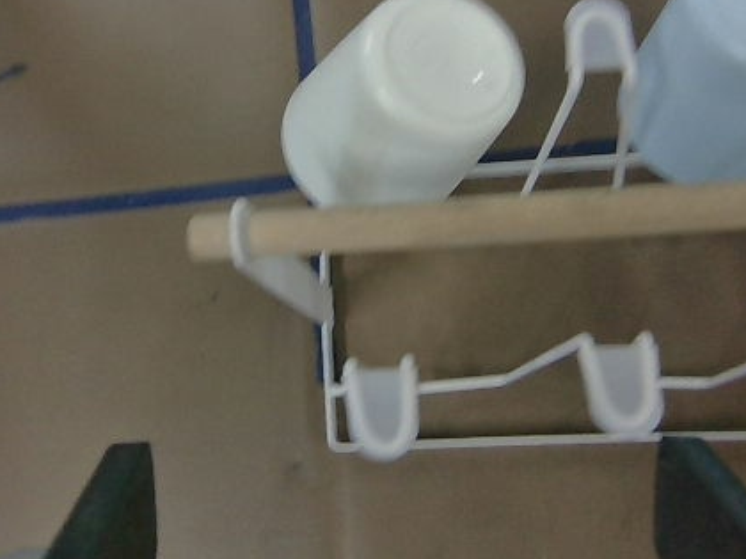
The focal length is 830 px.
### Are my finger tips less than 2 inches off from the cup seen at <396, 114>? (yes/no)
No.

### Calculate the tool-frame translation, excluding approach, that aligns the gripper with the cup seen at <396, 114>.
Right 0.2 inches, up 2.4 inches.

